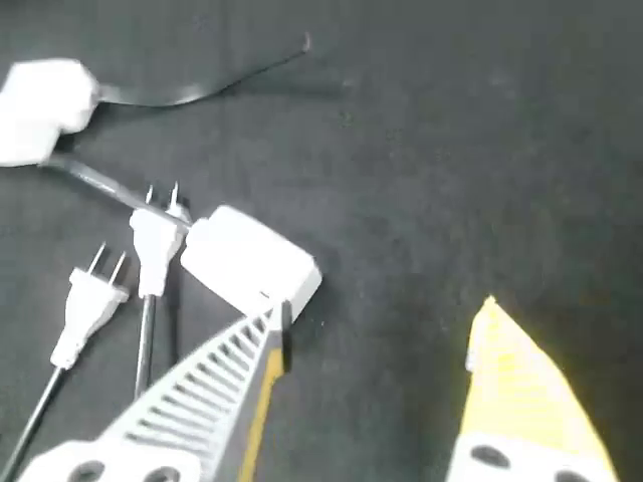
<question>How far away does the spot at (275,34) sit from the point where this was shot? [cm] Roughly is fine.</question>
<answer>23</answer>
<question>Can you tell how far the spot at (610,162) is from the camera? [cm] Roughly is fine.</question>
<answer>16</answer>
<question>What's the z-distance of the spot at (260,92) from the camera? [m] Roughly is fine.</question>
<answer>0.22</answer>
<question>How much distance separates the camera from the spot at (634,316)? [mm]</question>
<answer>145</answer>
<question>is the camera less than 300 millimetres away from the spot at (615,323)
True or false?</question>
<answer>True.</answer>
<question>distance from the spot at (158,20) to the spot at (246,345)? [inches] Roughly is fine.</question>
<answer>9</answer>
